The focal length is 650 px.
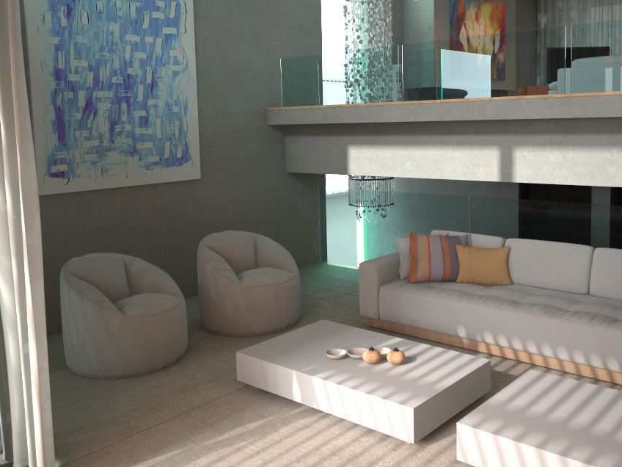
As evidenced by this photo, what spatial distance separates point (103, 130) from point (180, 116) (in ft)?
2.86

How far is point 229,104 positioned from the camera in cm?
702

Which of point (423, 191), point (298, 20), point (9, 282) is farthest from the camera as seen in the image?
point (423, 191)

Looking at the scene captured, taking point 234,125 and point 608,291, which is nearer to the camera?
point 608,291

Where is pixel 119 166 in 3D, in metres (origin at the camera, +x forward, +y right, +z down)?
(6.08, -1.79, -0.63)

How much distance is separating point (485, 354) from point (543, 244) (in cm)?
106

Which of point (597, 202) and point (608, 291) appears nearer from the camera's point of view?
point (608, 291)

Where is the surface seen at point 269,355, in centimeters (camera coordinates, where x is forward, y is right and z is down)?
(443, -28, 81)

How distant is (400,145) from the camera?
6.61 m

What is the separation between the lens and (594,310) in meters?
4.65

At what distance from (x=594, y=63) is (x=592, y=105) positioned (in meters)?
0.40

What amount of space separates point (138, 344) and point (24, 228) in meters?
1.84

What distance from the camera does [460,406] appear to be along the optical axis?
3951mm

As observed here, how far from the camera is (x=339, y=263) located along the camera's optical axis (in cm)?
809

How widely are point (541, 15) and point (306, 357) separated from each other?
10636 mm

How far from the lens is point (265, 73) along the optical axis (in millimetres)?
7366

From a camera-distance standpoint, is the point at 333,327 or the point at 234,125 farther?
the point at 234,125

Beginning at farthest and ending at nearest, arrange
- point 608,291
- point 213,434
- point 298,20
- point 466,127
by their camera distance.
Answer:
1. point 298,20
2. point 466,127
3. point 608,291
4. point 213,434

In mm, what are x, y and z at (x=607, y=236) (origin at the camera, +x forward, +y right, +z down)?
(5852, 2700, 30)

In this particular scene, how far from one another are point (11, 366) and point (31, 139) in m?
1.20

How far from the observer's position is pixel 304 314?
6161 mm

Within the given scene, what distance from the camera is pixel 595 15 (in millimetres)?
11752

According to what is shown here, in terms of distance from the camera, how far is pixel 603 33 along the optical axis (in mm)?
5037
